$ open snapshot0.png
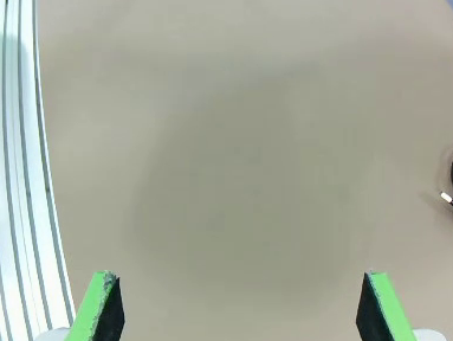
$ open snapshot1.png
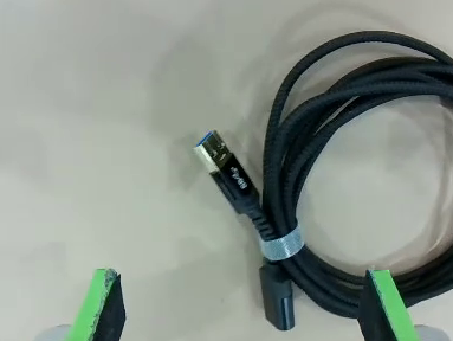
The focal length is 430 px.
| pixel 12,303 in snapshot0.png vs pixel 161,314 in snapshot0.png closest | pixel 161,314 in snapshot0.png |
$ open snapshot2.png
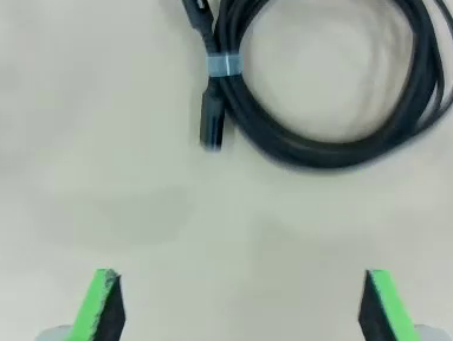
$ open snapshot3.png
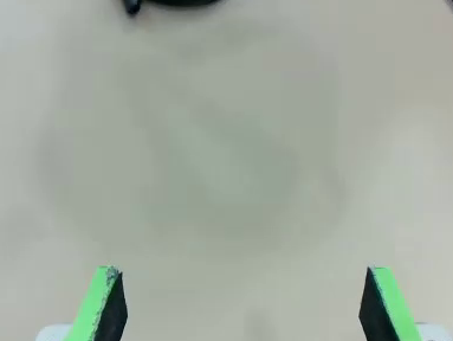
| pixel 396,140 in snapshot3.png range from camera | 36.0 centimetres |
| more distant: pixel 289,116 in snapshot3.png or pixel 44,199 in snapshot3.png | pixel 289,116 in snapshot3.png |
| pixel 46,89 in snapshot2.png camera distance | 24.5 centimetres |
